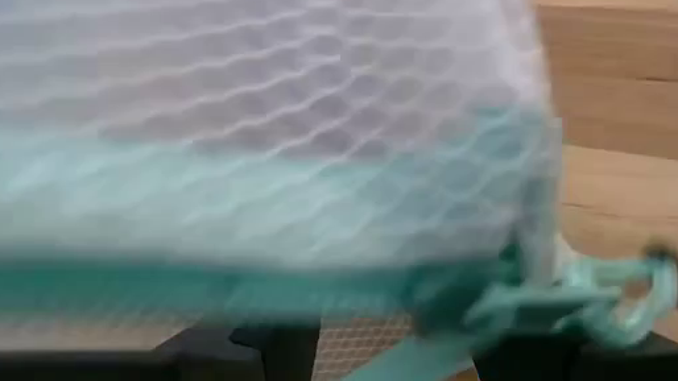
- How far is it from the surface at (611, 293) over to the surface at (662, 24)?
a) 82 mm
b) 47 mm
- a) 82 mm
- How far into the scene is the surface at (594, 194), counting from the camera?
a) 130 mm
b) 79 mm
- a) 130 mm
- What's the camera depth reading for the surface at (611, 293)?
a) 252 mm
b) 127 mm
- b) 127 mm
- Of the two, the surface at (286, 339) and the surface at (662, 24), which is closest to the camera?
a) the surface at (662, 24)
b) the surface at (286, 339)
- b) the surface at (286, 339)
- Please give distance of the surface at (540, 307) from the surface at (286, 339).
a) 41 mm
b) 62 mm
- a) 41 mm
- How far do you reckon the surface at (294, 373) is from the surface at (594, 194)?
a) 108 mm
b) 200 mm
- a) 108 mm
